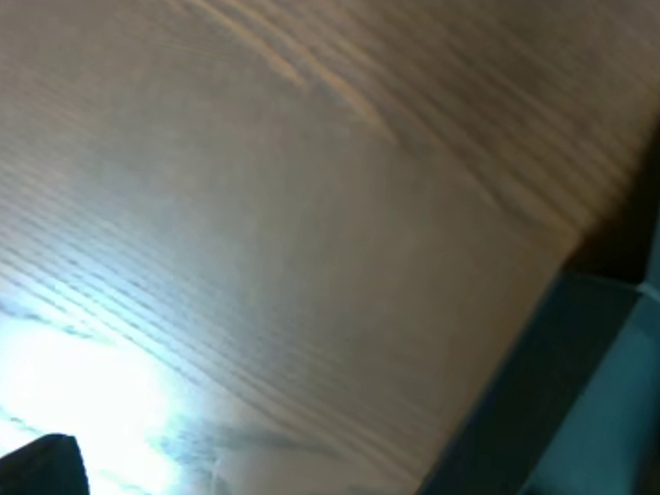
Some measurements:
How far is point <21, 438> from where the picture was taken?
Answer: Approx. 345 mm
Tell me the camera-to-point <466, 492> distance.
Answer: Approx. 339 mm
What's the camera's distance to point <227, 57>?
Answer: Approx. 337 mm
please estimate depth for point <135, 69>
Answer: Approx. 331 mm
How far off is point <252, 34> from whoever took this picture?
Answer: Approx. 337 mm
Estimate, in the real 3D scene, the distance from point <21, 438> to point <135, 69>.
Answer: Approx. 219 mm
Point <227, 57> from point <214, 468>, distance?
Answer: Approx. 240 mm
